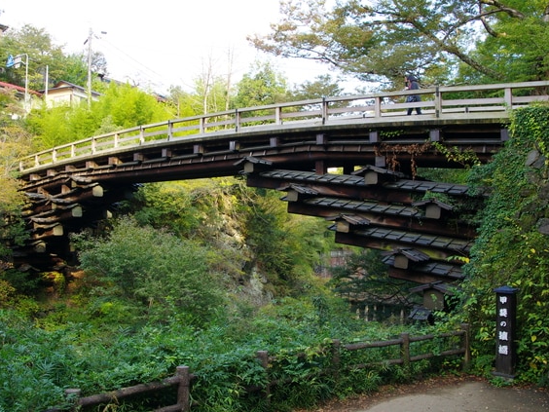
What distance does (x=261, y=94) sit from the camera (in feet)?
116

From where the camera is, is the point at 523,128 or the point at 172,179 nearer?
the point at 523,128

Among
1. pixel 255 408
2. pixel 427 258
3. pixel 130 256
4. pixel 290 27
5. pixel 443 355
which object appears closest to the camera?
pixel 255 408

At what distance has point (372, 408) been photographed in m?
6.63

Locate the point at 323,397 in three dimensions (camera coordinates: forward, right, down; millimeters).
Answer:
(6760, 676, 2641)

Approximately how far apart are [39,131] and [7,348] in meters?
25.4

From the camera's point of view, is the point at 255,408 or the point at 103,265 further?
the point at 103,265

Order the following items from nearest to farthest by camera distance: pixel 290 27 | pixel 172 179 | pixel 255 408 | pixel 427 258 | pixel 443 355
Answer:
1. pixel 255 408
2. pixel 443 355
3. pixel 427 258
4. pixel 172 179
5. pixel 290 27

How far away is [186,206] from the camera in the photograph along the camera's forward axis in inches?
879

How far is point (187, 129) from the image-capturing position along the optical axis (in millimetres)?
15486

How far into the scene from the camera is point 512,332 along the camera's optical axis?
301 inches

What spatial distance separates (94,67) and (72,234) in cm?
5130

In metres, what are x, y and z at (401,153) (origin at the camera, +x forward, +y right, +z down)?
(11.33, 2.93, -1.21)

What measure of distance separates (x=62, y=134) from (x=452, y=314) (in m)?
24.0

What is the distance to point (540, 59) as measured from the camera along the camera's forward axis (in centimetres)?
1341

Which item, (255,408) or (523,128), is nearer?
(255,408)

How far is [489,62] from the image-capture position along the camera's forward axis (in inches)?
649

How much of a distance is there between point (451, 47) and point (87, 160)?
45.8 ft

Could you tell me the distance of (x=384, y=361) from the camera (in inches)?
296

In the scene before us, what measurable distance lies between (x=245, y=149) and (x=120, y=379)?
387 inches

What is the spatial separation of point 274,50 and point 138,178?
27.6ft

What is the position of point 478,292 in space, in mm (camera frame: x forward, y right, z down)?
(8685, 3598, 1529)

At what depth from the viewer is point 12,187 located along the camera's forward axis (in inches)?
664
